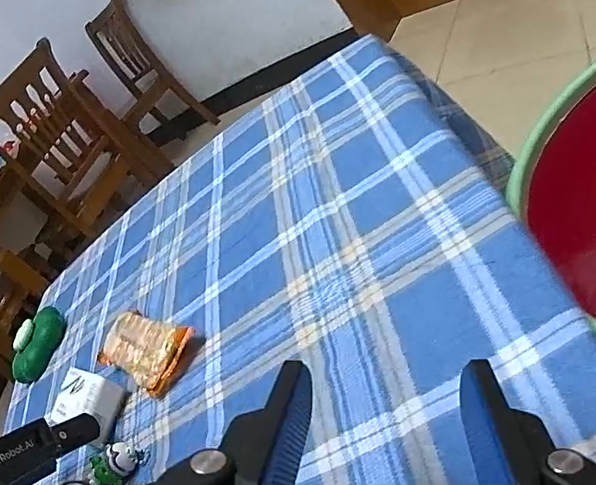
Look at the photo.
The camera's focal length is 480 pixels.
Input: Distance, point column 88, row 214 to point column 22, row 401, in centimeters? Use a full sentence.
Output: The segment joining point column 88, row 214 and point column 22, row 401 has a length of 121.0 cm.
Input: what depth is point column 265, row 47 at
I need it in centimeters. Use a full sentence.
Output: Point column 265, row 47 is at a depth of 212.1 cm.
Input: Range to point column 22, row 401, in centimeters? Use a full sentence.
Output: Judging by eye, point column 22, row 401 is 45.9 cm from the camera.
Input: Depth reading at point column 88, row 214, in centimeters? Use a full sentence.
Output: The distance between the lens and point column 88, row 214 is 156.0 cm.
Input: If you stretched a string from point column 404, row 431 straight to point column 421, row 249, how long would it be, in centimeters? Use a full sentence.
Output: The vector from point column 404, row 431 to point column 421, row 249 has a length of 8.9 cm.
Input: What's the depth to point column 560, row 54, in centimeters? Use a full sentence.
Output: Point column 560, row 54 lies at roughly 113.6 cm from the camera.
